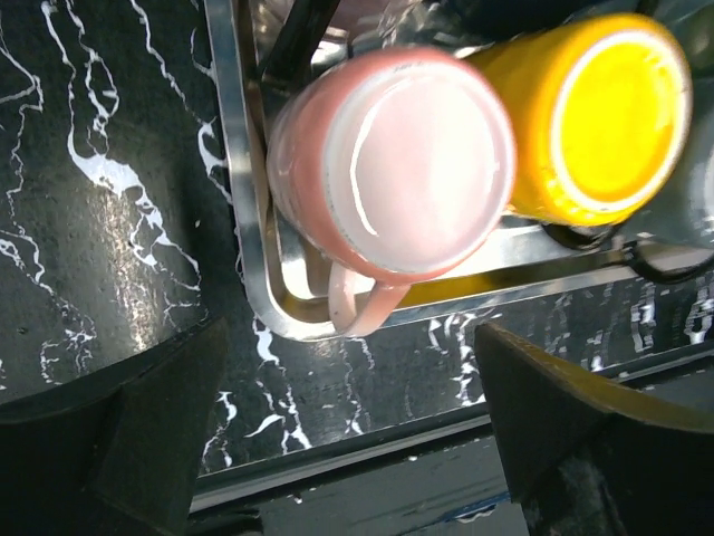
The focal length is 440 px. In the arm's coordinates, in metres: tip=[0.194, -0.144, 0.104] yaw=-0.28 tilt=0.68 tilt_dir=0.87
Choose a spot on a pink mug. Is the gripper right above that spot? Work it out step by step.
Pink mug: pixel (393, 153)
Where the gripper would land: (299, 265)
Offset right in the picture ≈ 0.014 m
Offset up in the picture ≈ 0.058 m
Picture right, in the arm's axes = (cos(yaw), sin(yaw)) = (cos(-0.28), sin(-0.28)) = (0.961, -0.276)
Picture up, in the arm's axes = (-sin(yaw), cos(yaw)) = (0.276, 0.961)
Move = offset right * picture right + offset up * picture up = 0.014 * (0.961, -0.276) + 0.058 * (0.276, 0.961) = (0.029, 0.052) m
Goal = tip + move = (0.194, -0.144) + (0.029, 0.052) = (0.223, -0.092) m
Length of the move = sqrt(0.029^2 + 0.052^2) = 0.060 m
Lined up (within 0.02 m)? 0.060 >= 0.02, so no
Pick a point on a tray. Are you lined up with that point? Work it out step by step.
Tray: pixel (519, 265)
Where the gripper would land: (299, 265)
Offset right in the picture ≈ 0.143 m
Offset up in the picture ≈ -0.008 m
Picture right, in the arm's axes = (cos(yaw), sin(yaw)) = (cos(-0.28), sin(-0.28)) = (0.961, -0.276)
Picture up, in the arm's axes = (-sin(yaw), cos(yaw)) = (0.276, 0.961)
Move = offset right * picture right + offset up * picture up = 0.143 * (0.961, -0.276) + (-0.008) * (0.276, 0.961) = (0.135, -0.047) m
Goal = tip + move = (0.194, -0.144) + (0.135, -0.047) = (0.329, -0.191) m
Length of the move = sqrt(0.135^2 + (-0.047)^2) = 0.143 m
Lined up (within 0.02 m)? 0.143 >= 0.02, so no
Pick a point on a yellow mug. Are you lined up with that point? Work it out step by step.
Yellow mug: pixel (594, 92)
Where the gripper would land: (299, 265)
Offset right in the picture ≈ 0.098 m
Offset up in the picture ≈ 0.083 m
Picture right, in the arm's axes = (cos(yaw), sin(yaw)) = (cos(-0.28), sin(-0.28)) = (0.961, -0.276)
Picture up, in the arm's axes = (-sin(yaw), cos(yaw)) = (0.276, 0.961)
Move = offset right * picture right + offset up * picture up = 0.098 * (0.961, -0.276) + 0.083 * (0.276, 0.961) = (0.117, 0.053) m
Goal = tip + move = (0.194, -0.144) + (0.117, 0.053) = (0.311, -0.091) m
Length of the move = sqrt(0.117^2 + 0.053^2) = 0.128 m
Lined up (within 0.02 m)? 0.128 >= 0.02, so no
